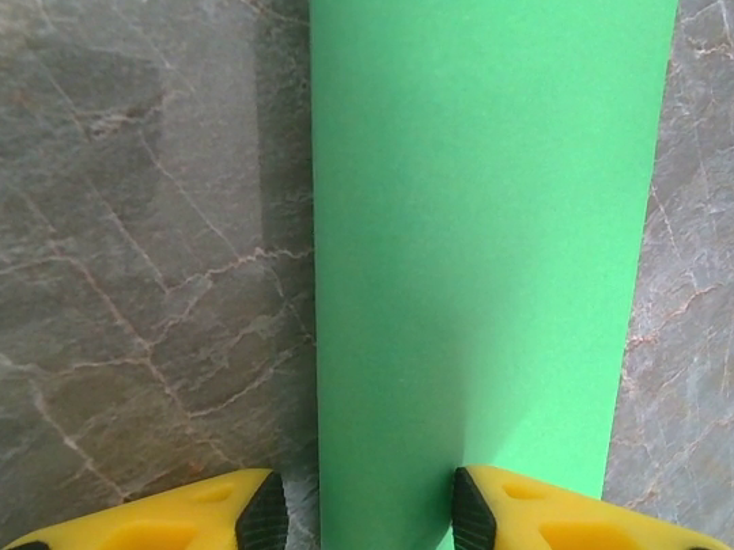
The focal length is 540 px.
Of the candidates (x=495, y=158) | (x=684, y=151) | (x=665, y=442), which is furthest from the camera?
(x=665, y=442)

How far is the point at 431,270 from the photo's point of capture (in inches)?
3.37

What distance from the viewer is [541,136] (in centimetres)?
9.4

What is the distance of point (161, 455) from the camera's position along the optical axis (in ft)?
0.261

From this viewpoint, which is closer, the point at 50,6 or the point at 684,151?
the point at 50,6

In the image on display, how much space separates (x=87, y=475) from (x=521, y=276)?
0.077m

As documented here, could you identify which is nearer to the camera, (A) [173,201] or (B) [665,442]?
(A) [173,201]

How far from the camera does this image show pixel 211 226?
76mm

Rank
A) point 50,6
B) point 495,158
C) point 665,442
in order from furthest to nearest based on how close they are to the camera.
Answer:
point 665,442 > point 495,158 > point 50,6

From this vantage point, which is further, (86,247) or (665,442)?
(665,442)

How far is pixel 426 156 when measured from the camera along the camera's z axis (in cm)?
8.0

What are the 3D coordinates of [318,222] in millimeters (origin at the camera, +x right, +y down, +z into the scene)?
(-7, -8, 82)

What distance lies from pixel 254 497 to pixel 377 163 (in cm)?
5.1

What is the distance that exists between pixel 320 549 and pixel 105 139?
0.081 m

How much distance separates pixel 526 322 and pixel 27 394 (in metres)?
0.082

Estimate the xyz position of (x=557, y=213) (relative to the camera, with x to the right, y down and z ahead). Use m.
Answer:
(0.036, -0.011, 0.101)

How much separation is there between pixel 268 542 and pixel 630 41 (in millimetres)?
112

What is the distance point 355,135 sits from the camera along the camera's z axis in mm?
76

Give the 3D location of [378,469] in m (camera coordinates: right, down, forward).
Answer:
(0.002, 0.033, 0.089)

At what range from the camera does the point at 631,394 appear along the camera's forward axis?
142mm

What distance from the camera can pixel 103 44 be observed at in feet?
0.214

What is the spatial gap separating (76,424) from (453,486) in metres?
0.065

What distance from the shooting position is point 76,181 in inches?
2.62
